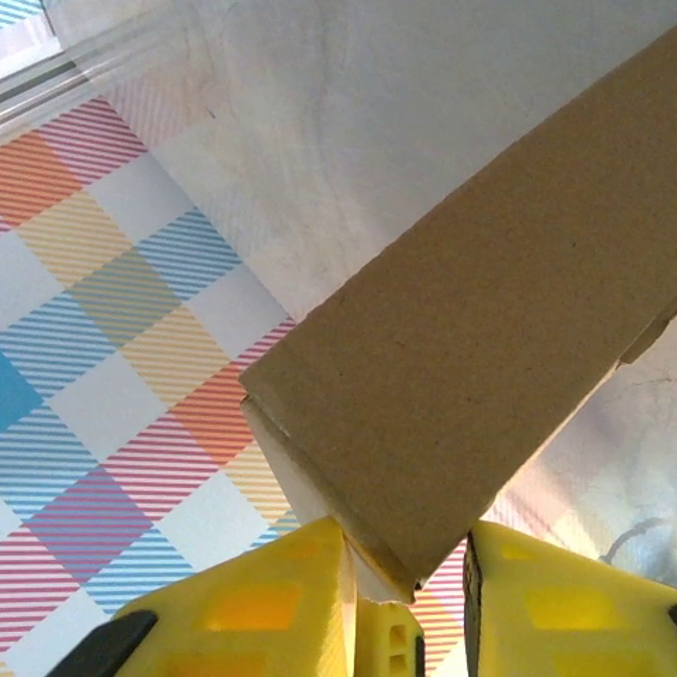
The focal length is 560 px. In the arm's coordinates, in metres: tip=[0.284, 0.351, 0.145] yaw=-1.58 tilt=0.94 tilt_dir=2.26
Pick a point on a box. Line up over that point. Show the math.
Box: pixel (550, 268)
Spot straight below the gripper: (411, 549)
Error right in the picture ≈ -0.014 m, after correcting for the viewing angle (in raw pixels, the point is right of the landing spot)
Error up in the picture ≈ 0.019 m
Picture right, in the arm's axes = (cos(yaw), sin(yaw)) = (cos(-1.58), sin(-1.58)) = (-0.009, -1.000)
Picture up, in the arm's axes = (-sin(yaw), cos(yaw)) = (1.000, -0.009)
Move = error right × picture right + error up × picture up = -0.014 × (-0.009, -1.000) + 0.019 × (1.000, -0.009) = (0.019, 0.014) m
Target = tip + move = (0.284, 0.351) + (0.019, 0.014) = (0.303, 0.365) m
Distance to move = √(0.019² + 0.014²) = 0.024 m
Lined up already (within 0.02 m)? 0.024 ≥ 0.02, so no
